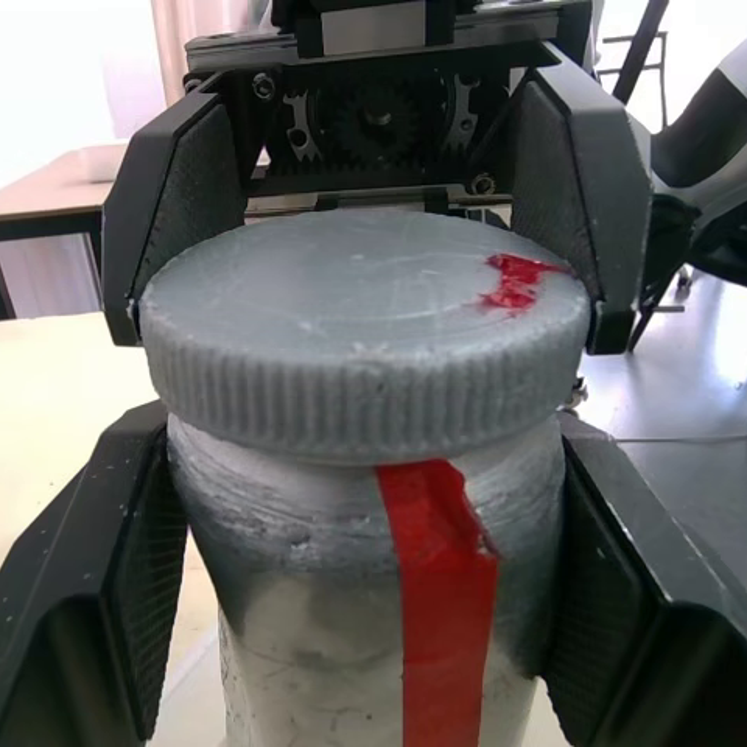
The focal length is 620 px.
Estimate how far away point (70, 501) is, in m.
0.070
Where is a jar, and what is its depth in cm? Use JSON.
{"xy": [369, 623], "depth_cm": 6.4}
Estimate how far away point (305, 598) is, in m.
0.065
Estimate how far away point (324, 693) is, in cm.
7.3
